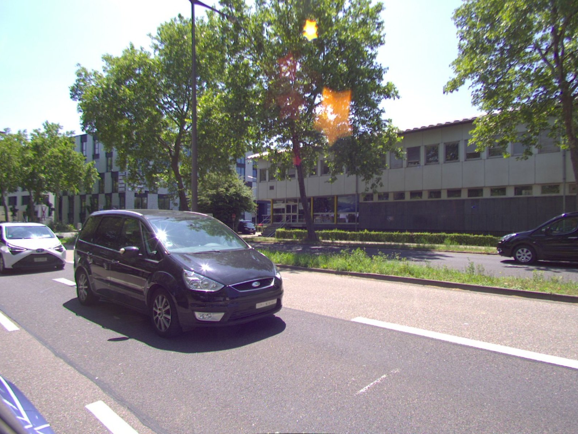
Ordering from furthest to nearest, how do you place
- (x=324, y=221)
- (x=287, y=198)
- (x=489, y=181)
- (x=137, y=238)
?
(x=287, y=198)
(x=324, y=221)
(x=489, y=181)
(x=137, y=238)

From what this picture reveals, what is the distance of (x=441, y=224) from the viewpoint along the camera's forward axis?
2731cm

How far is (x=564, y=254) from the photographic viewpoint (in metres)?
10.9

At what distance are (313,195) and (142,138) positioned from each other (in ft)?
53.8

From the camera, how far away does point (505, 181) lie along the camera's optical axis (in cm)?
2394

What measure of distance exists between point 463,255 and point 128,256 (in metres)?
13.7

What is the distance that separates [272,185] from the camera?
131ft

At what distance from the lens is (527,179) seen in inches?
908

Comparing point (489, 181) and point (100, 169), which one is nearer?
point (489, 181)

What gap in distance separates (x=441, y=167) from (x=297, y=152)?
11985mm

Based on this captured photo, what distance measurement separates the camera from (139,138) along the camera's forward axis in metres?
31.6

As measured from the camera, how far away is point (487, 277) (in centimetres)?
808

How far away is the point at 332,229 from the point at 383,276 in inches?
1014

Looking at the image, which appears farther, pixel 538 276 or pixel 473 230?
pixel 473 230

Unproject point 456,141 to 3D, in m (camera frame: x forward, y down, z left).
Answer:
(26.27, -5.39, -12.39)

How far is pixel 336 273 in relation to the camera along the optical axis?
9923 millimetres

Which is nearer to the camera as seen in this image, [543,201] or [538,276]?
[538,276]

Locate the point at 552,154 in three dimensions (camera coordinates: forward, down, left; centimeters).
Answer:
(2216, -383, -1659)

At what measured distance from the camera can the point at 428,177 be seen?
90.7ft

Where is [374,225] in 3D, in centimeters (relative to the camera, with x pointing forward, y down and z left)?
(3131, 72, -754)

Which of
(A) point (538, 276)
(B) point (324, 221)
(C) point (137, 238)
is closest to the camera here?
(C) point (137, 238)

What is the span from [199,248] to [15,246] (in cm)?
897

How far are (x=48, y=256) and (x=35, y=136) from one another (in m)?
61.0
